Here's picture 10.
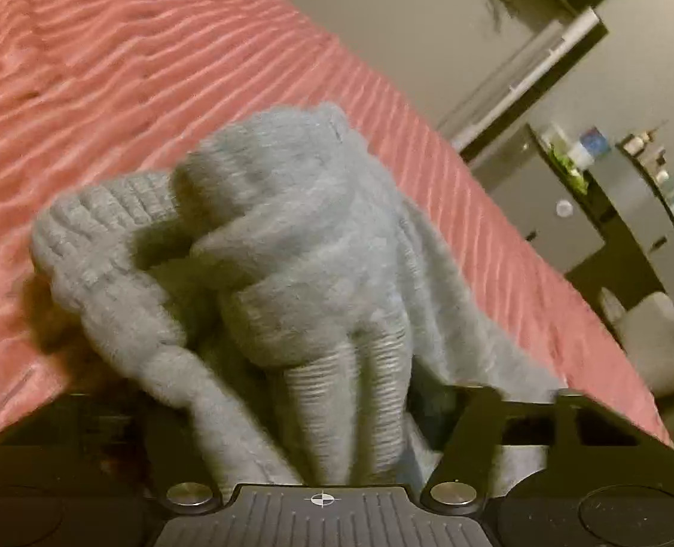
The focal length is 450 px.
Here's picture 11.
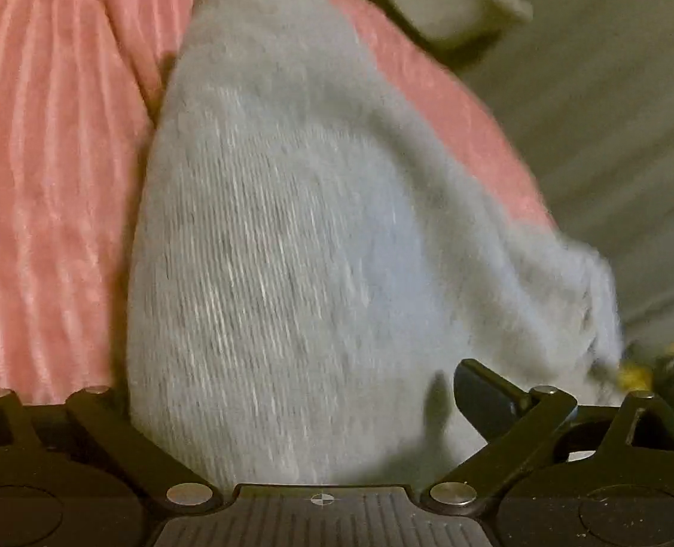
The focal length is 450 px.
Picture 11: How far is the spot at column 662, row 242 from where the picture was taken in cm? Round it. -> 91
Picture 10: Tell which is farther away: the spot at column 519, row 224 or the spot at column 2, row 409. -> spot at column 519, row 224
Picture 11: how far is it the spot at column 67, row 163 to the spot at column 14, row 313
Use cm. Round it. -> 6
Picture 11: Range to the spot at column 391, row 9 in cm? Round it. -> 119
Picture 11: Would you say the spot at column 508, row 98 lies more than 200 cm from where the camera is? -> No
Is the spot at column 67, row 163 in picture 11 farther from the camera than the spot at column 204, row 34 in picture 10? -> No
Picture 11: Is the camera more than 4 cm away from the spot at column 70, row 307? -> Yes
